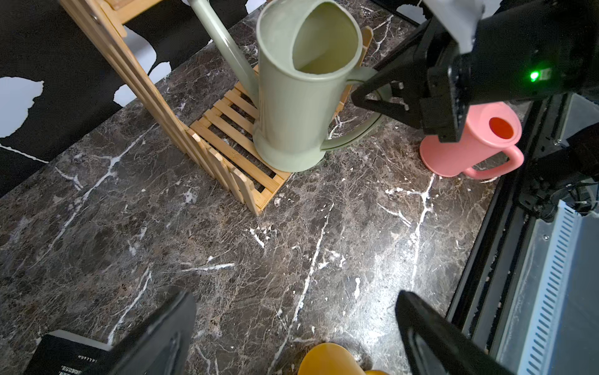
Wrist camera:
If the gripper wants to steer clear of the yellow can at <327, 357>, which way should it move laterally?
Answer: Left
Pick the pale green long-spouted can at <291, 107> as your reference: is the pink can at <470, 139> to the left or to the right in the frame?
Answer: Right
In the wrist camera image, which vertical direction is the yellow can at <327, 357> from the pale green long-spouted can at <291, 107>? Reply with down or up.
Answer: Down
